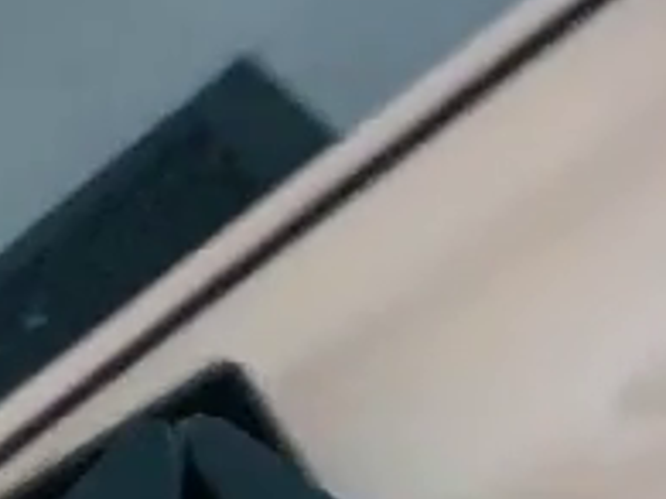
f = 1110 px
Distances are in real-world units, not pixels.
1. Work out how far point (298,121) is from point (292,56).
0.746 m
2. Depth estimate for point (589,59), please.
0.488 m
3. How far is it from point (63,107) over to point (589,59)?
1.250 m
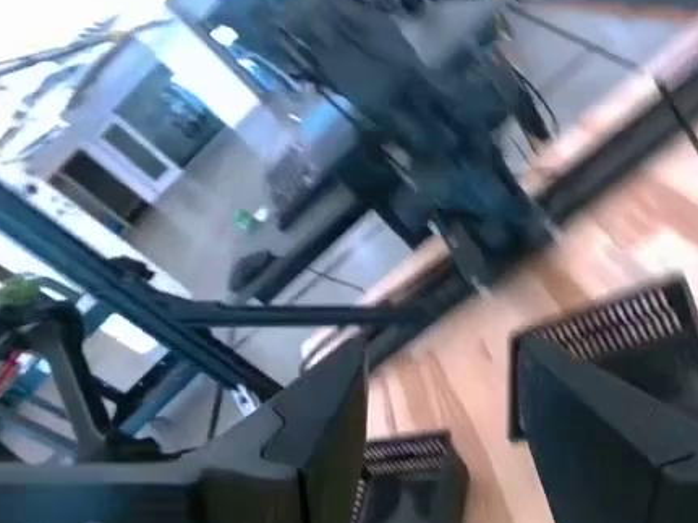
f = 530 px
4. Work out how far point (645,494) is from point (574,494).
0.020 m
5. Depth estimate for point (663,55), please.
0.676 m
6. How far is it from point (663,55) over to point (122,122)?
4.274 m
